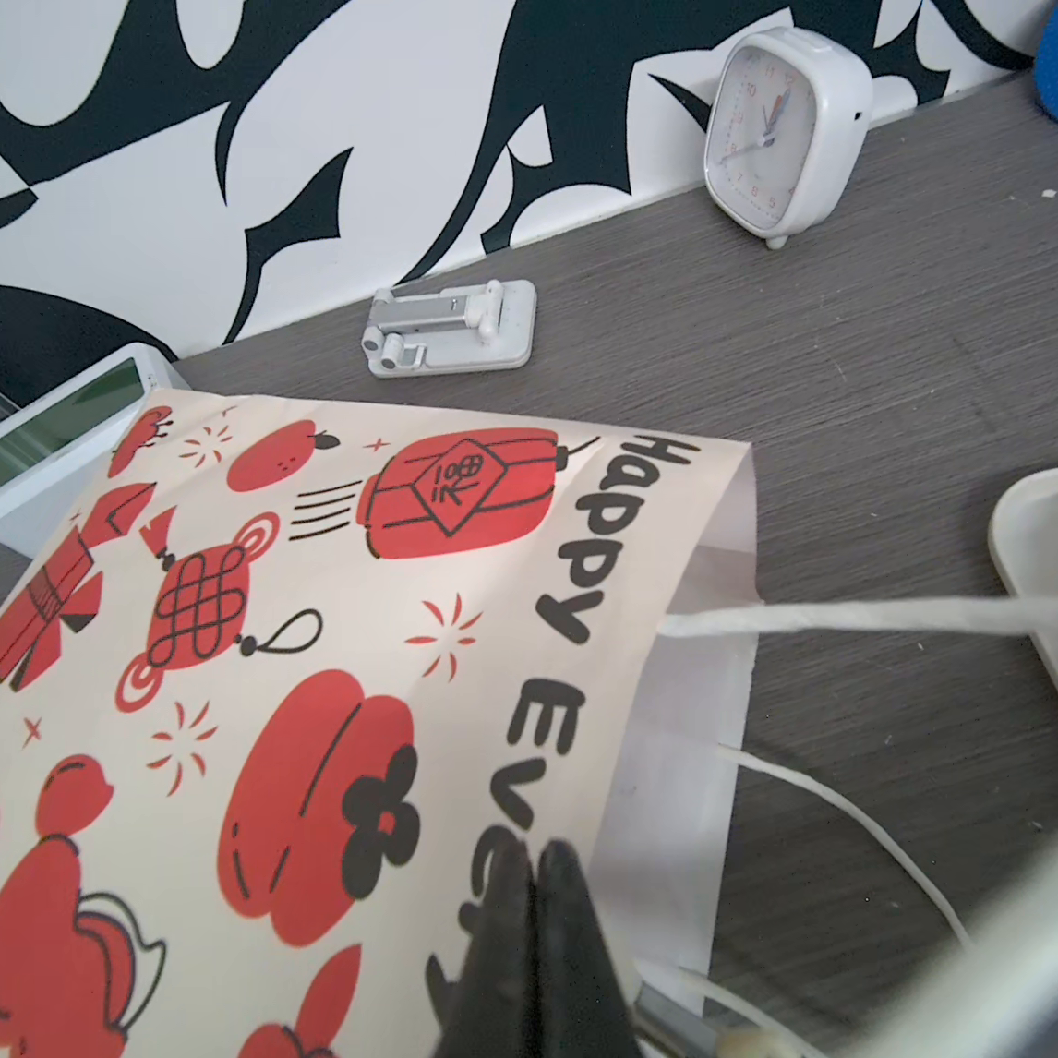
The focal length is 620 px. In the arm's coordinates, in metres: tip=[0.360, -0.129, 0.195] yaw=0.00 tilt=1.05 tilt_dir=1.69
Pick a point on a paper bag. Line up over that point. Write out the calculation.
Paper bag: at (294, 672)
Where the gripper would land: (616, 932)
Offset right in the image: about -0.070 m
Offset up in the image: about 0.052 m
Image right, in the arm's axes = (cos(yaw), sin(yaw)) = (cos(0.00), sin(0.00)) = (1.000, 0.000)
Image up, in the arm's axes = (-sin(yaw), cos(yaw)) = (0.000, 1.000)
Move = offset right * image right + offset up * image up = -0.070 * (1.000, 0.000) + 0.052 * (0.000, 1.000) = (-0.070, 0.052) m
Goal = tip + move = (0.360, -0.129) + (-0.070, 0.052) = (0.290, -0.077) m
Length of the move = sqrt((-0.070)^2 + 0.052^2) = 0.087 m
Lined up before the move (within 0.02 m)? 0.087 >= 0.02, so no
